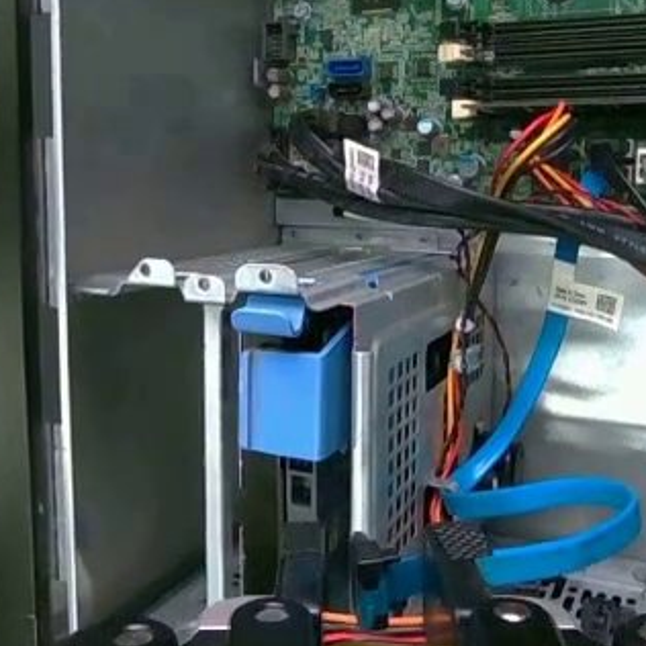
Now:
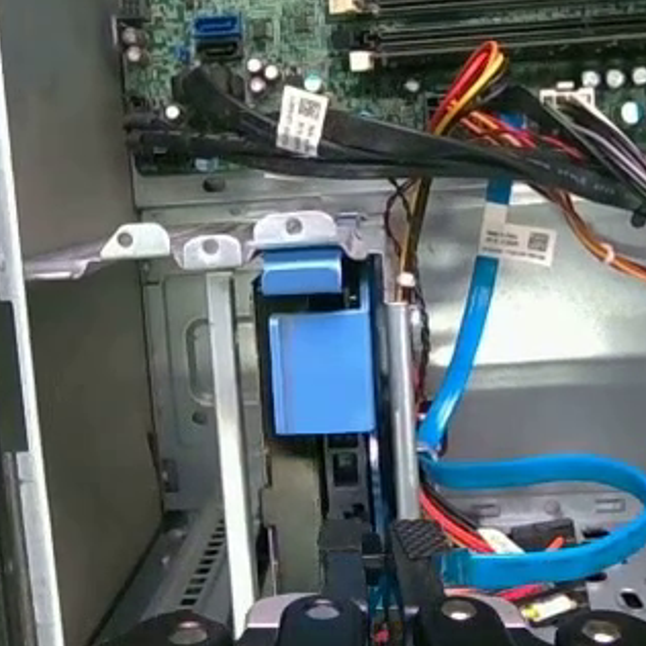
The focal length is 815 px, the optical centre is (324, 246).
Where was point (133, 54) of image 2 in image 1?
[273, 91]
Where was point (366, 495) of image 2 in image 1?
[316, 515]
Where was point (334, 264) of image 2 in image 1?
[294, 312]
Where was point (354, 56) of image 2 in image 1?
[455, 104]
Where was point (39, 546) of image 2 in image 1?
[65, 500]
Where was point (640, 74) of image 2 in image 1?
out of view
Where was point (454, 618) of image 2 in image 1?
on the gripper
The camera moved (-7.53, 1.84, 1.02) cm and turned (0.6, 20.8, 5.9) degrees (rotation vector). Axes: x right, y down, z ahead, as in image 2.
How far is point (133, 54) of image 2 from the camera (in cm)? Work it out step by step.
Match in image 1: (273, 91)
Lens distortion: small
With the camera's turn undone = (273, 91) rotated by (-0.6, -20.8, -5.9) degrees = (-62, 108)
Parallax in x = -62 - 133 = -195 px
Pixels from centre = -62 - 324 = -386 px
Depth = (focal length * move right - pixels from centre * move ahead) / parallax = (815 * (-7.53) - (-386) * 1.02) / (-195) = (-6136.95 - (-393.72)) / (-195) = -5743.23 / (-195) = 29.5 cm
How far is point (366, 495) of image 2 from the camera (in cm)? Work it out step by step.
Match in image 1: (316, 515)
Lens distortion: small
With the camera's turn undone = (316, 515) rotated by (-0.6, -20.8, -5.9) degrees = (37, 558)
Parallax in x = 37 - 366 = -329 px
Pixels from centre = 37 - 324 = -287 px
Depth = (focal length * move right - pixels from centre * move ahead) / parallax = (815 * (-7.53) - (-287) * 1.02) / (-329) = (-6136.95 - (-292.74)) / (-329) = -5844.21 / (-329) = 17.8 cm
